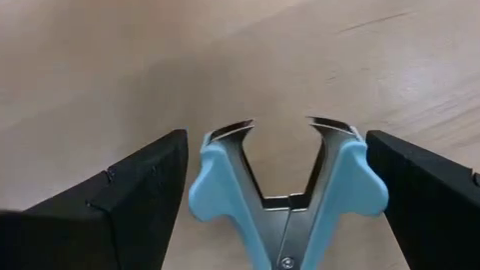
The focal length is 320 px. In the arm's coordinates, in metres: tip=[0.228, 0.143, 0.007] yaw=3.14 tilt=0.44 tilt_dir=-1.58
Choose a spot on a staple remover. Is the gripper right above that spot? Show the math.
Staple remover: pixel (269, 223)
Spot straight below the gripper: (273, 147)
Gap right in the image ≈ -0.003 m
Gap up in the image ≈ -0.023 m
Image right, in the arm's axes = (cos(yaw), sin(yaw)) = (cos(3.14), sin(3.14)) = (-1.000, 0.002)
Image up, in the arm's axes = (-sin(yaw), cos(yaw)) = (-0.002, -1.000)
Move = gap right × image right + gap up × image up = -0.003 × (-1.000, 0.002) + (-0.023) × (-0.002, -1.000) = (0.003, 0.023) m
New position = tip + move = (0.228, 0.143) + (0.003, 0.023) = (0.231, 0.166) m
Distance to move = √(0.003² + 0.023²) = 0.023 m
Lined up (within 0.02 m)? 0.023 ≥ 0.02, so no
